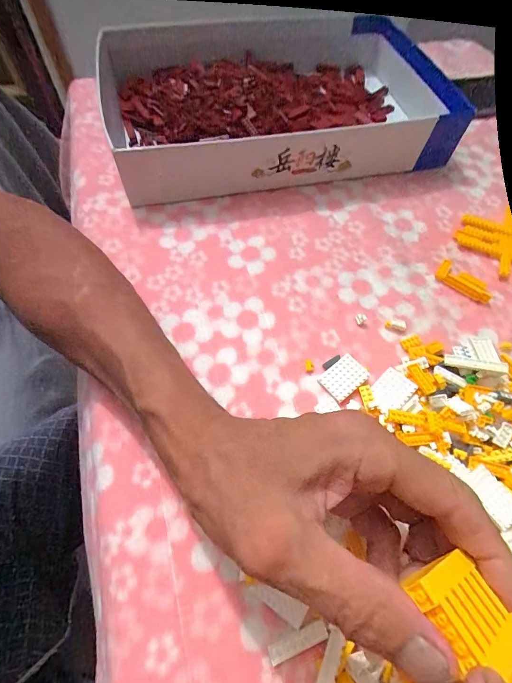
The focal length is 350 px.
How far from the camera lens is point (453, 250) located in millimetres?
340

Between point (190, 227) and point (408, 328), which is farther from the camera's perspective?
point (190, 227)

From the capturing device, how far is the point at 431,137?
366 mm

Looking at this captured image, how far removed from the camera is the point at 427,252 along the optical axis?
336 millimetres

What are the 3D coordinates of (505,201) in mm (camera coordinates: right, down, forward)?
(268, -151, 379)

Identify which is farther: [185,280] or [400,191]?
[400,191]

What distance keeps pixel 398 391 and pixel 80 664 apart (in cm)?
38.5

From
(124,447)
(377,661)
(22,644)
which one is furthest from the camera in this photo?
(22,644)

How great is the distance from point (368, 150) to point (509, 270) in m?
0.179

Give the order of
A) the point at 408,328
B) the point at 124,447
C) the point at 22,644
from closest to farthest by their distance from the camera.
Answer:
the point at 124,447
the point at 408,328
the point at 22,644

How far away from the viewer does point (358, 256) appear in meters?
0.329

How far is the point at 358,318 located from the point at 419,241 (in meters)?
0.122

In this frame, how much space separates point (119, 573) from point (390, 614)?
0.502 feet

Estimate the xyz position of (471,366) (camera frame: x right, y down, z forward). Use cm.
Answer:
(15.6, 1.8, 25.7)

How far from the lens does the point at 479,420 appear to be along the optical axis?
23.8 centimetres

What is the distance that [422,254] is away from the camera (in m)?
0.334

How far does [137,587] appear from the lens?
7.61 inches

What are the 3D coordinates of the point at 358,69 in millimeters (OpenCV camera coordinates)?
(146, -389, 502)

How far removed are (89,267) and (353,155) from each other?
0.281m

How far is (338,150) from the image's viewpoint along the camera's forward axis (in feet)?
1.140

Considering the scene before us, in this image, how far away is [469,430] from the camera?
23.9cm

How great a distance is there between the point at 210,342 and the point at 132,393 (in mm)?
92

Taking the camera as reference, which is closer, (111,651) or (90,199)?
(111,651)
